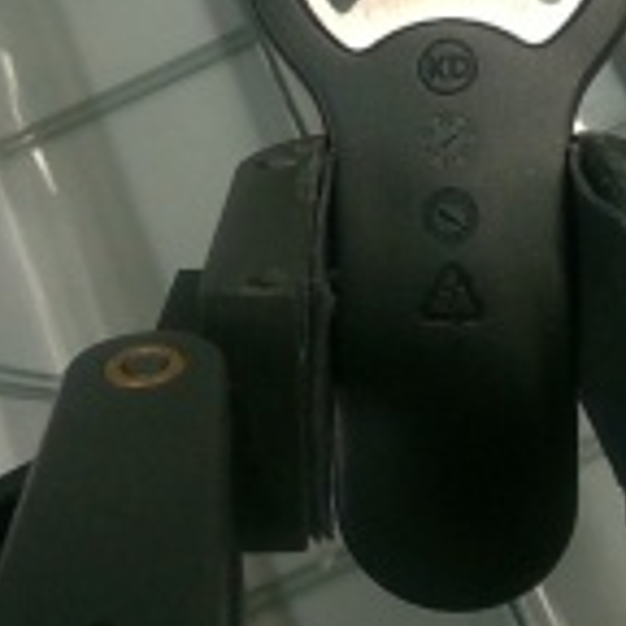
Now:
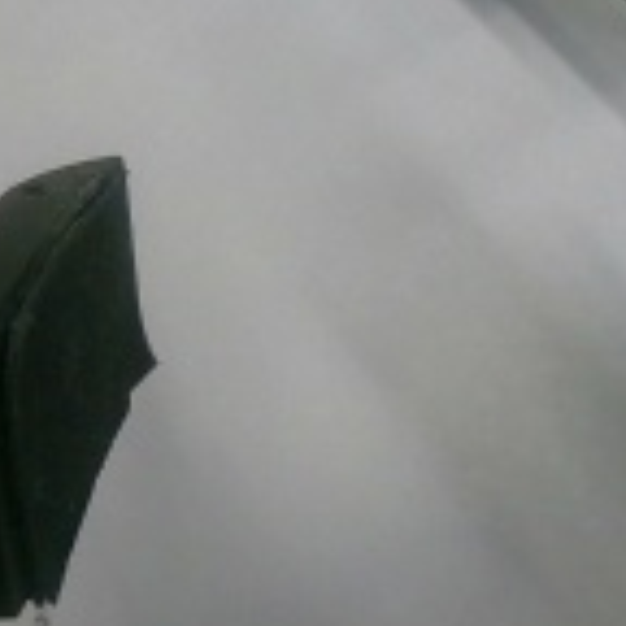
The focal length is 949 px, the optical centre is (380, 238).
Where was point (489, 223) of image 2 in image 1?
out of view
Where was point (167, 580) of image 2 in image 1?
out of view
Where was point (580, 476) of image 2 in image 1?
out of view
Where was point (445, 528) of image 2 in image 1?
out of view
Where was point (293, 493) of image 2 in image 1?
out of view
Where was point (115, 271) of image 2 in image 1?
on the gripper
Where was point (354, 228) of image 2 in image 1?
out of view
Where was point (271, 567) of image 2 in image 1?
out of view
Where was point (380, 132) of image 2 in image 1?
out of view
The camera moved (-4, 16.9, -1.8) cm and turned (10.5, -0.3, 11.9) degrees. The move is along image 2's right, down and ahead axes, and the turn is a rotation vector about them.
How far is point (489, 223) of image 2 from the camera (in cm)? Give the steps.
Same point in image 1: out of view, so can't triangulate
Estimated depth ≈ 14.2 cm
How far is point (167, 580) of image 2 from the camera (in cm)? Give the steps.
Same point in image 1: out of view, so can't triangulate
Estimated depth ≈ 13.1 cm
